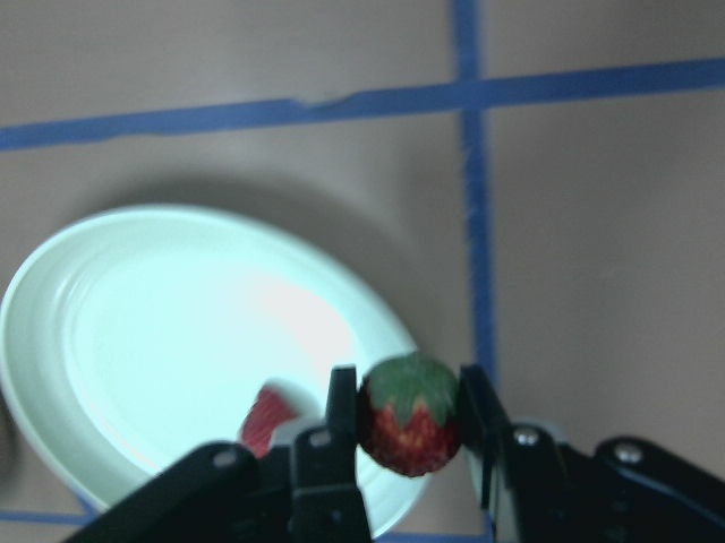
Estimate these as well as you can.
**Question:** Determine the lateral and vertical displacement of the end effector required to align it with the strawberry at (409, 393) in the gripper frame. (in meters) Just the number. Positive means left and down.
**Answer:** [0.001, -0.011]

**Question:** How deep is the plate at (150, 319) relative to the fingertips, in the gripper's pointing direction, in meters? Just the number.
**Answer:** 0.077

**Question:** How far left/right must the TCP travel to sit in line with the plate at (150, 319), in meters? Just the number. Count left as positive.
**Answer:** 0.112

